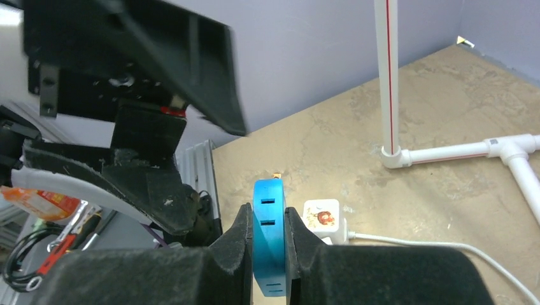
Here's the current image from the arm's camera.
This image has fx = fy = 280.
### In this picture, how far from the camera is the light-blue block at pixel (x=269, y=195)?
0.13 metres

